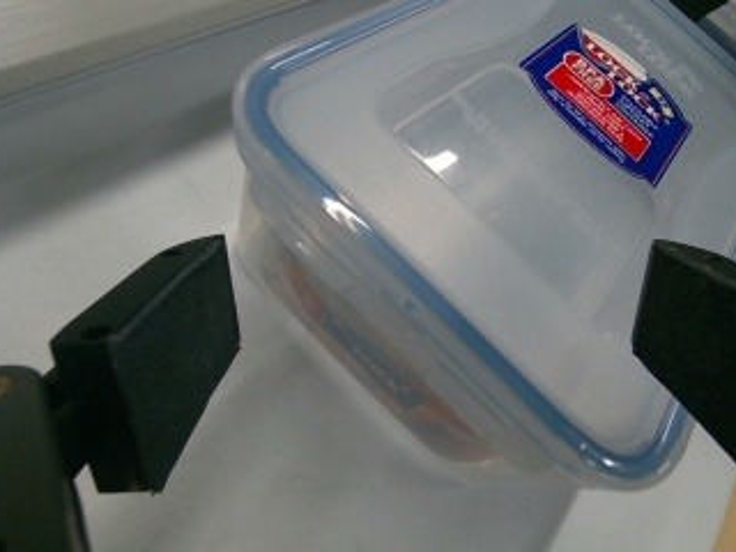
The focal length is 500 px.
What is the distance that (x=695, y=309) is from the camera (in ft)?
0.257

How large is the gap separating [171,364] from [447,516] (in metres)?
0.102

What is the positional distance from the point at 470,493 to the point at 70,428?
0.388ft

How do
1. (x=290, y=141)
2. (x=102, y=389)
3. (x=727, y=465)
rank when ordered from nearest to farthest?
(x=102, y=389) → (x=290, y=141) → (x=727, y=465)

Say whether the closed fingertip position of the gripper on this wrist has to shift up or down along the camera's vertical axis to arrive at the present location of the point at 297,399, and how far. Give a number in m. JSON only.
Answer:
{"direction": "down", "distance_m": 0.034}

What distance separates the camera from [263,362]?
150mm

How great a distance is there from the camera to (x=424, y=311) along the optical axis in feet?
0.320

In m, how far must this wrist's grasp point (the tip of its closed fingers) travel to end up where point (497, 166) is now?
0.040

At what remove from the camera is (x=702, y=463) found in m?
0.183

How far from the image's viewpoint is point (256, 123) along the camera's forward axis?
107mm

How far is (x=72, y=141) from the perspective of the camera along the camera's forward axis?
163 millimetres

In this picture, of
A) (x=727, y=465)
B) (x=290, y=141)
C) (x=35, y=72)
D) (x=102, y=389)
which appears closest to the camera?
(x=102, y=389)

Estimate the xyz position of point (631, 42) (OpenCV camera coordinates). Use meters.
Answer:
(0.098, -0.087, 0.178)

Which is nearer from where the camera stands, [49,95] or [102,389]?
[102,389]

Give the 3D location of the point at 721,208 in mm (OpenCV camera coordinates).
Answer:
(113, -22, 151)

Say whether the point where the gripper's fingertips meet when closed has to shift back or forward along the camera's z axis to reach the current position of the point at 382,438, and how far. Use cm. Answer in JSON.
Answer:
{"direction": "forward", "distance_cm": 4.0}

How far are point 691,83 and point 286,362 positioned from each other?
177 millimetres

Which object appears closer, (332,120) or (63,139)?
(332,120)

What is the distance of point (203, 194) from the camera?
169 millimetres

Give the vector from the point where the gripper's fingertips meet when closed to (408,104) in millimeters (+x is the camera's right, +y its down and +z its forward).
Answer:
(-7, -46, 18)

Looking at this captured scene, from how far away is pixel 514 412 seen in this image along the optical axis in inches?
3.80

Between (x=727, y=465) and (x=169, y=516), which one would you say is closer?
(x=169, y=516)

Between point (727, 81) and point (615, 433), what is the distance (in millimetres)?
166

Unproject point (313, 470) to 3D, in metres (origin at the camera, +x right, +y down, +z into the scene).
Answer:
(-0.015, 0.054, 0.141)

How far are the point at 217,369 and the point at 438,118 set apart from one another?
0.082m

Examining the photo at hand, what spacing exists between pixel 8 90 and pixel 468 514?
188mm

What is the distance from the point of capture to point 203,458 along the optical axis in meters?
0.134
